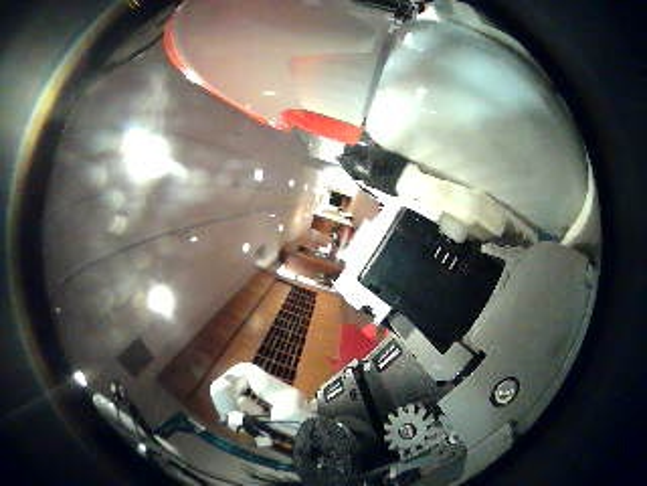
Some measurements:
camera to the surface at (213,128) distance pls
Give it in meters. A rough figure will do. Looks like 1.4 m.
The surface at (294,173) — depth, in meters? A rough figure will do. 4.0 m from the camera.
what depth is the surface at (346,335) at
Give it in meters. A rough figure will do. The surface at (346,335) sits about 1.1 m away.
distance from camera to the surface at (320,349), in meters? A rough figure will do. Around 2.8 m.
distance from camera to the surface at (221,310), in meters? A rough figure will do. I'd say 2.8 m.
